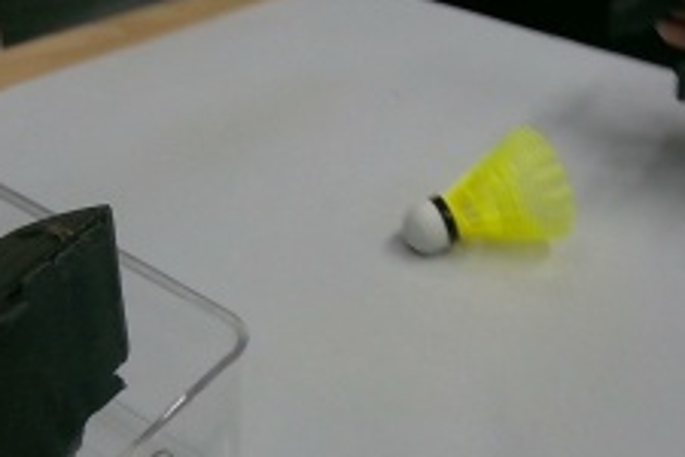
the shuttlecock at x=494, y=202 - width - 4.9 centimetres
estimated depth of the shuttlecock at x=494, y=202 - 33.7 centimetres
